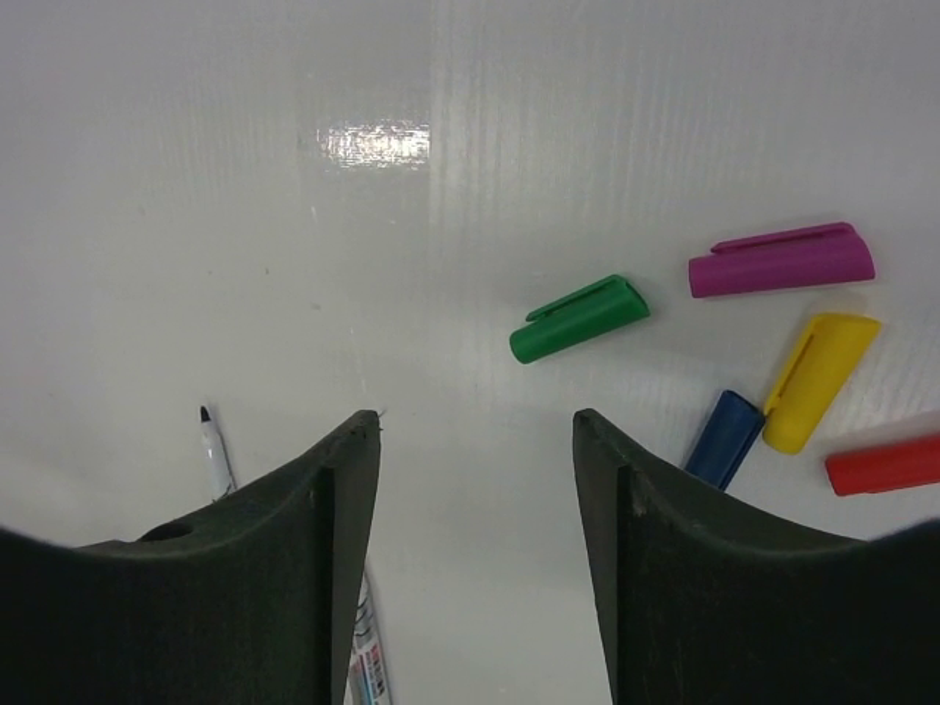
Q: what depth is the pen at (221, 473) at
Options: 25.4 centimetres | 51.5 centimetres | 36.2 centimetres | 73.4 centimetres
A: 25.4 centimetres
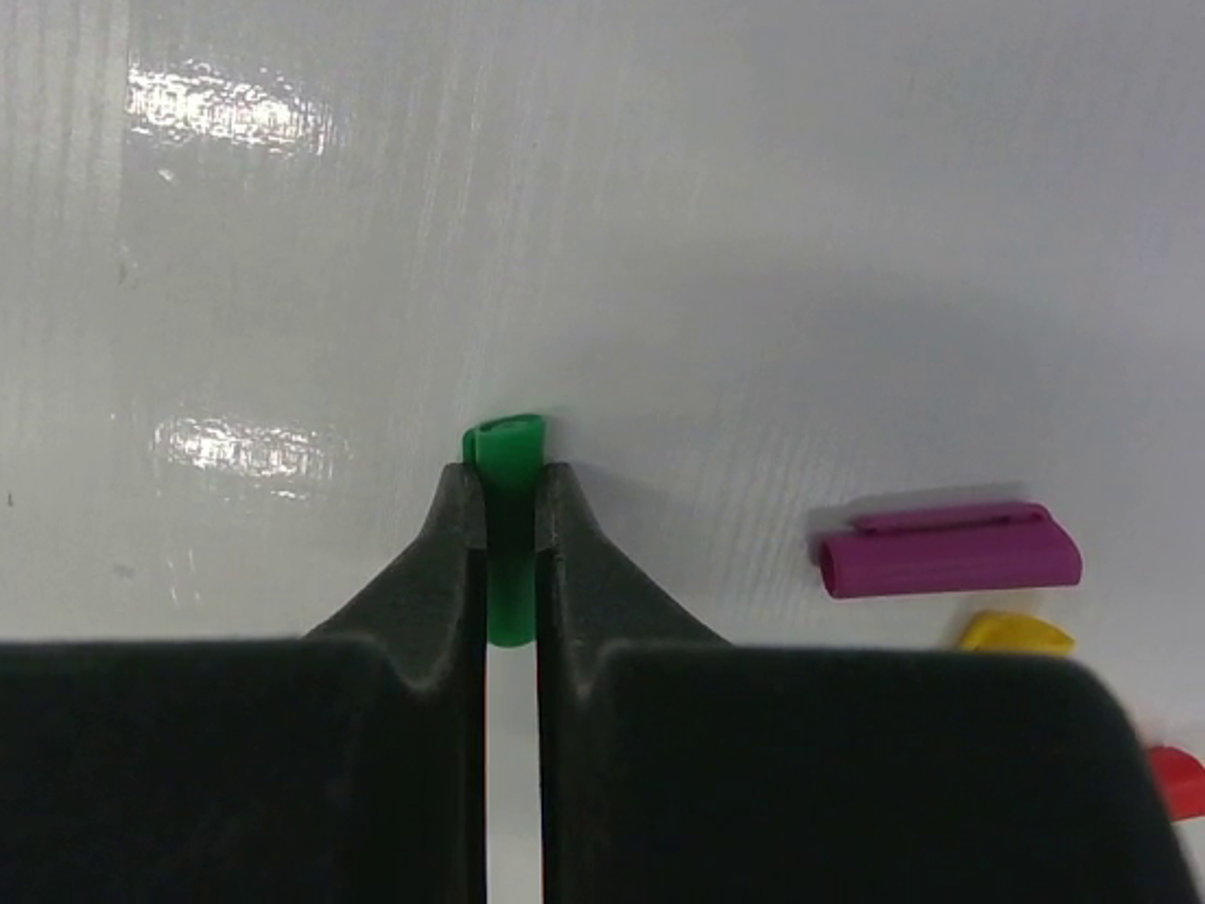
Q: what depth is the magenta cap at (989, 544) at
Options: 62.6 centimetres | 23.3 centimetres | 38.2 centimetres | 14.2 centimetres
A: 14.2 centimetres
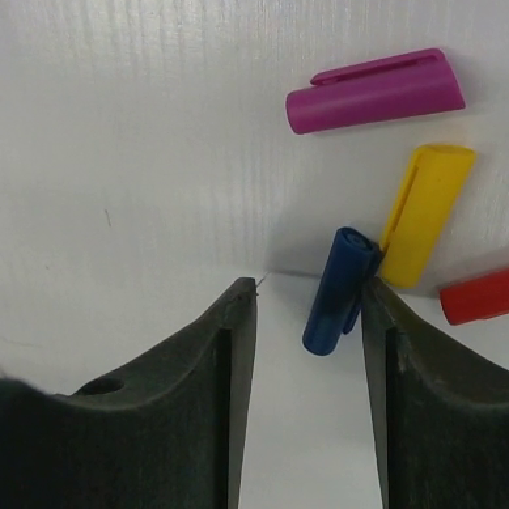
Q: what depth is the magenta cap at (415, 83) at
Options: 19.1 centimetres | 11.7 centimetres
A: 11.7 centimetres
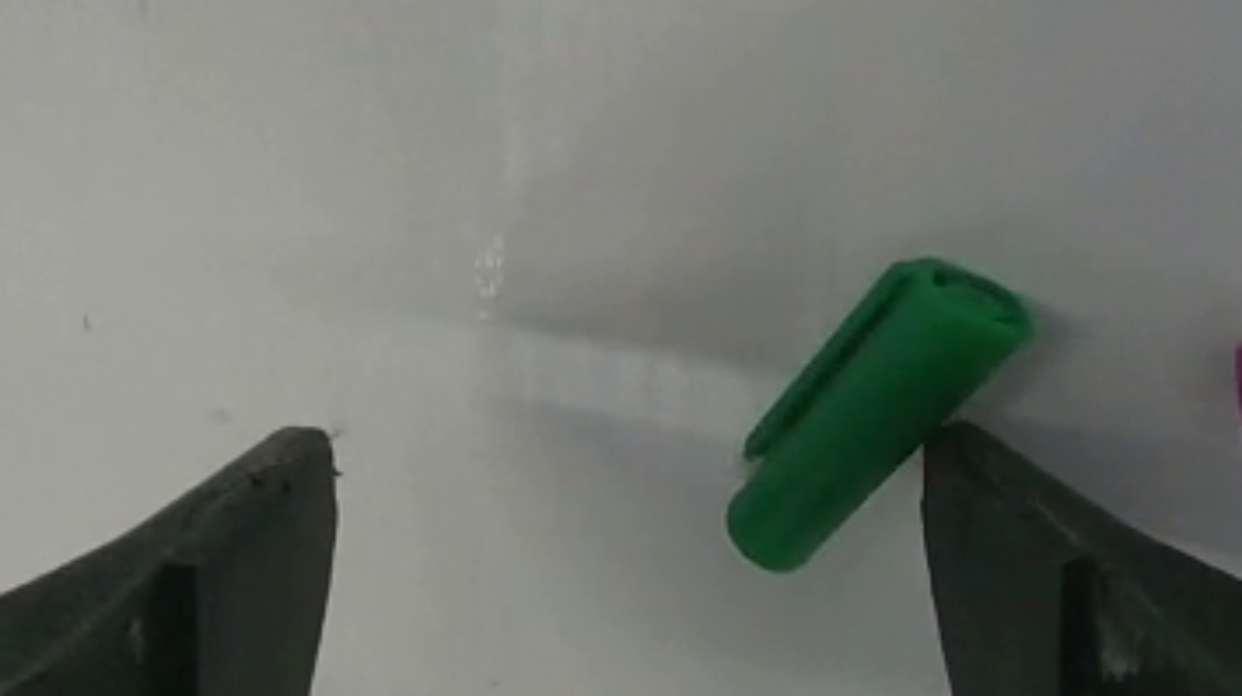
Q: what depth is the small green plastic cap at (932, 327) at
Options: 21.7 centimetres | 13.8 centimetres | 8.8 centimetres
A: 13.8 centimetres
